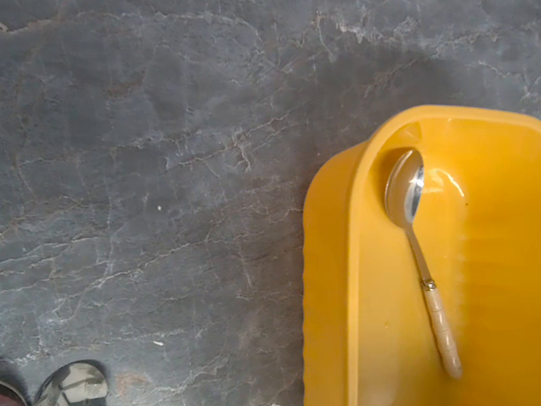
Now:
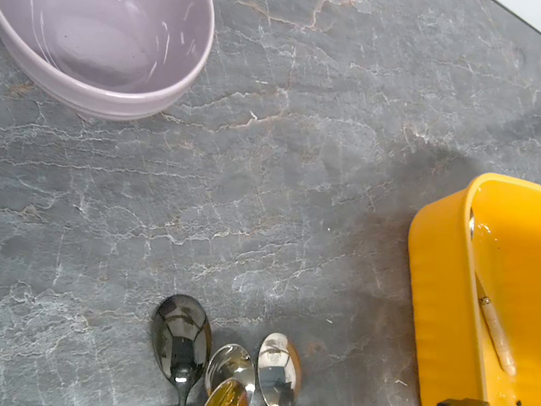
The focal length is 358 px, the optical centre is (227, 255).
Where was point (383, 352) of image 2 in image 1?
[250, 373]
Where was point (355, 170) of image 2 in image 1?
[214, 104]
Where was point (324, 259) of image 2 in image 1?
[150, 256]
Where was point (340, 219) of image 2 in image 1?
[182, 189]
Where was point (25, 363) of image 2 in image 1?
out of view
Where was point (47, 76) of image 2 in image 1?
out of view
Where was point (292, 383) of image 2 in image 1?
out of view
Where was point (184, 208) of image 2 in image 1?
out of view
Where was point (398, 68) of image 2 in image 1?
out of view
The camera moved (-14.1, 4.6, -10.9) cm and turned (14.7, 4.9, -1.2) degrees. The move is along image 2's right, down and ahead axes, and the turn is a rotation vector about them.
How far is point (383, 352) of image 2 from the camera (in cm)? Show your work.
Match in image 1: (250, 373)
Lens distortion: small, but non-square pixels can throw off triangulation
Depth ≈ 31.1 cm
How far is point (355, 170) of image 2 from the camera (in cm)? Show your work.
Match in image 1: (214, 104)
Lens distortion: small, but non-square pixels can throw off triangulation
Depth ≈ 32.6 cm
